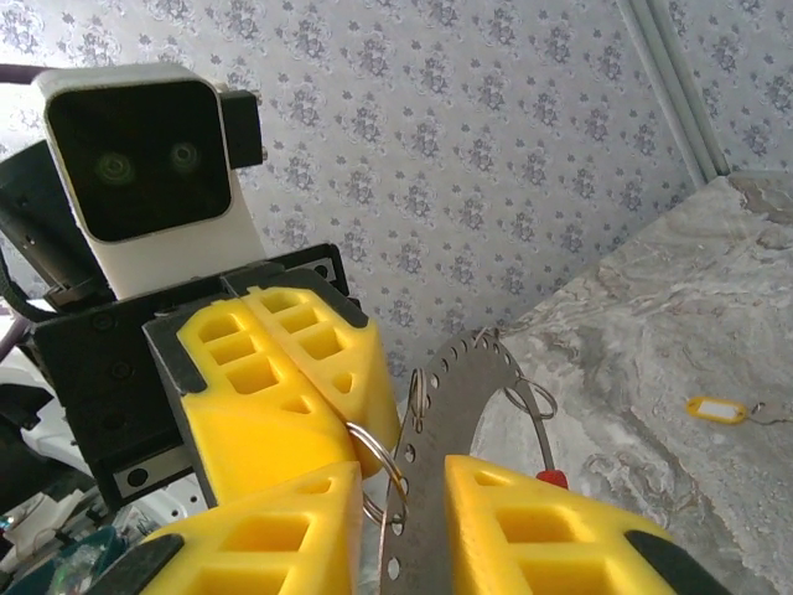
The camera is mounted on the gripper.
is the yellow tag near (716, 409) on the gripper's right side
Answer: yes
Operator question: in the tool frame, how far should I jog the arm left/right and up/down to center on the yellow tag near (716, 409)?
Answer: 0.274 m to the right and 0.191 m down
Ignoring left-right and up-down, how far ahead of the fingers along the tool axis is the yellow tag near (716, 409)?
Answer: 0.262 m
